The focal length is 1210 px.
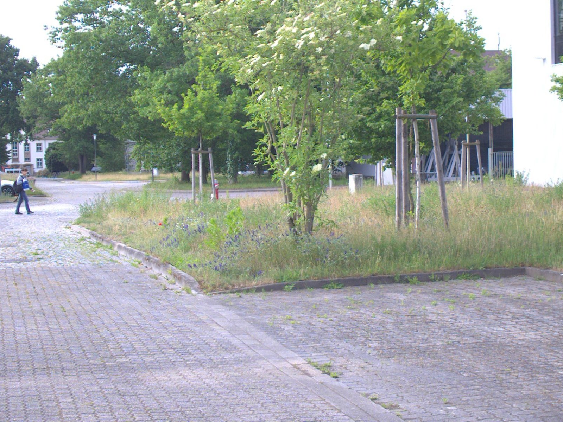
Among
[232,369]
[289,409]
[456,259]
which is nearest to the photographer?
[289,409]

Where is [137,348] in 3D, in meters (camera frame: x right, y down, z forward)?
(-1.31, 1.24, 10.94)

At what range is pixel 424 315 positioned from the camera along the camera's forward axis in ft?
41.3

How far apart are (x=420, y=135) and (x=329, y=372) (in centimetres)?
855

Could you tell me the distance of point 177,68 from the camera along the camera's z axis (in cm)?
7708

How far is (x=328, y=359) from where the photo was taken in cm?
1032

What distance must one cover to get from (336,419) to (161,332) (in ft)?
14.0

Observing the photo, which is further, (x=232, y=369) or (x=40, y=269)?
(x=40, y=269)

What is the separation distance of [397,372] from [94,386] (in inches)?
93.6

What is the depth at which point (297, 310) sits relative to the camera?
13.2 metres

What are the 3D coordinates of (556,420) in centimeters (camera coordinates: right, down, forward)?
(175, 132, 768)

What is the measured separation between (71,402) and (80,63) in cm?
7283

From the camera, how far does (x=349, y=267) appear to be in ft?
50.8

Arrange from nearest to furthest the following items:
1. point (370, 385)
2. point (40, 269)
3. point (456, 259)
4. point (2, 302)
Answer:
1. point (370, 385)
2. point (2, 302)
3. point (456, 259)
4. point (40, 269)

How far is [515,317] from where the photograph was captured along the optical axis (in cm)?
1218

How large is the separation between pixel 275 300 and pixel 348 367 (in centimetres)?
433

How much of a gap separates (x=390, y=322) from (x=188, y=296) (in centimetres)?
360

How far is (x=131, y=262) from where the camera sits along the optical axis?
2030cm

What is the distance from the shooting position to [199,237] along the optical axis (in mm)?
19061

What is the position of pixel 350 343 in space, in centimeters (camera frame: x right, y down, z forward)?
(63, 120, 1107)

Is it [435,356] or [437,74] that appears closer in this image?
[435,356]

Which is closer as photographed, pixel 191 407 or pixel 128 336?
pixel 191 407

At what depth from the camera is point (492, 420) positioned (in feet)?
25.7
